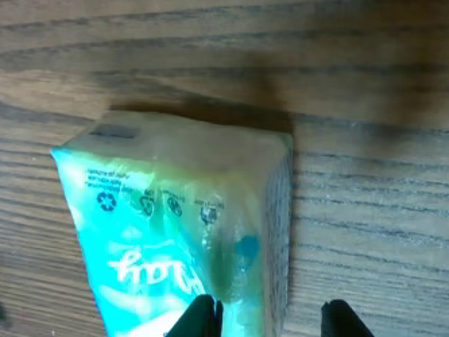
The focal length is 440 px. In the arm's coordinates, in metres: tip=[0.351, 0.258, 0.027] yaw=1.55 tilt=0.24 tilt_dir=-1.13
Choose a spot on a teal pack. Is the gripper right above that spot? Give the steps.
Teal pack: pixel (181, 210)
Spot straight below the gripper: (309, 225)
Offset right in the image ≈ -0.022 m
Offset up in the image ≈ 0.022 m
Image right, in the arm's axes = (cos(yaw), sin(yaw)) = (cos(1.55), sin(1.55)) = (0.021, 1.000)
Image up, in the arm's axes = (-sin(yaw), cos(yaw)) = (-1.000, 0.021)
Move = offset right * image right + offset up * image up = -0.022 * (0.021, 1.000) + 0.022 * (-1.000, 0.021) = (-0.022, -0.022) m
Goal = tip + move = (0.351, 0.258) + (-0.022, -0.022) = (0.329, 0.236) m
Distance to move = sqrt((-0.022)^2 + (-0.022)^2) = 0.031 m
Lined up (within 0.02 m)? 0.031 >= 0.02, so no
